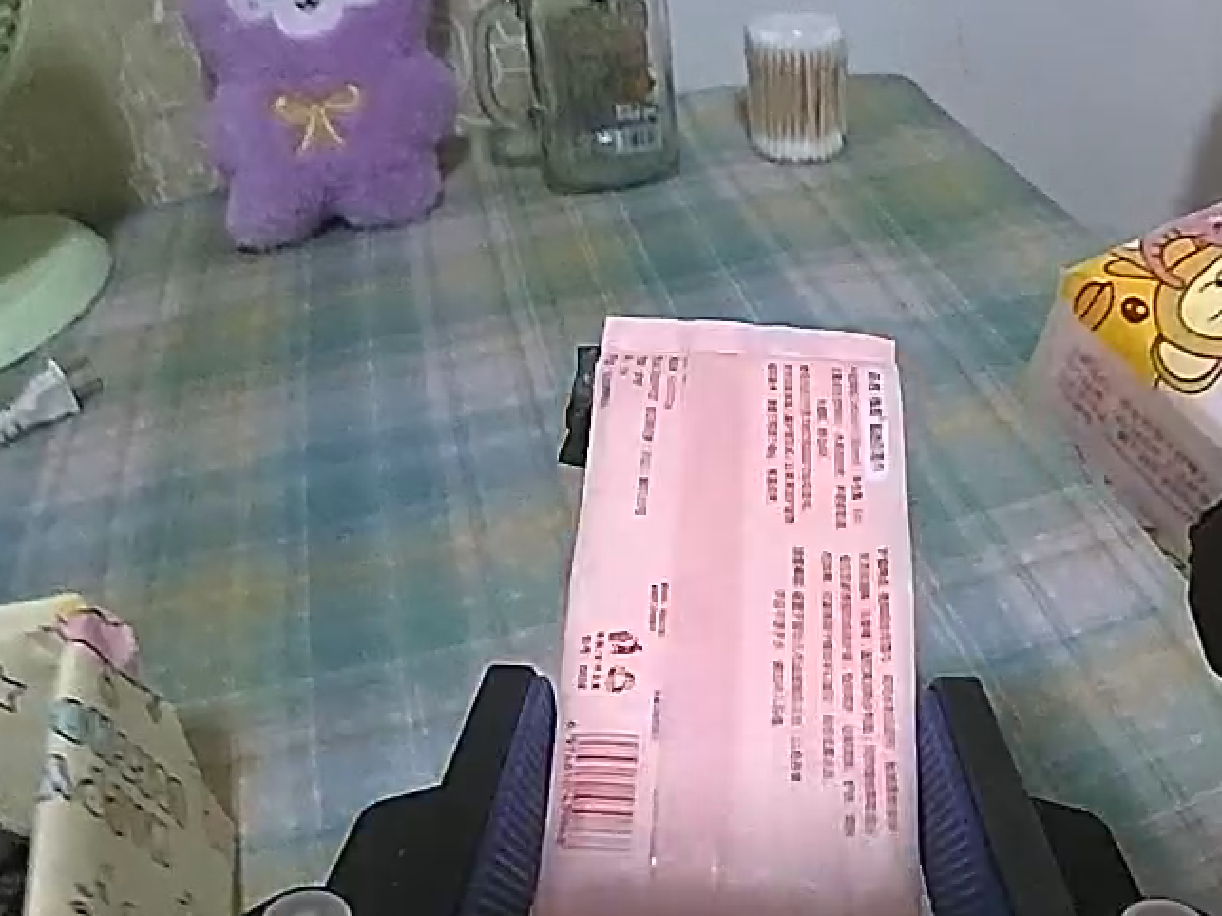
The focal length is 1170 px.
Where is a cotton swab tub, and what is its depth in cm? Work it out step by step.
Location: (793, 90)
Opposite edges: (795, 12), (795, 162)
Span in pixels = 162 - 12 = 150 px
Actual span: about 8.4 cm
Distance = focal length * actual span / span in pixels = 1170 * 8.4 / 150 = 65.5 cm
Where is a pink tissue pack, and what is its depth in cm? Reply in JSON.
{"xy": [736, 650], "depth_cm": 12.5}
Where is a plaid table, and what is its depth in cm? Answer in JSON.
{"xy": [367, 441], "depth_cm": 45.2}
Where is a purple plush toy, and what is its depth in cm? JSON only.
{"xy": [320, 42], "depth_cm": 55.6}
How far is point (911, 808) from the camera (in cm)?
11.5
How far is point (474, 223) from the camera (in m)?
0.604
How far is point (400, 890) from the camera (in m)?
0.082
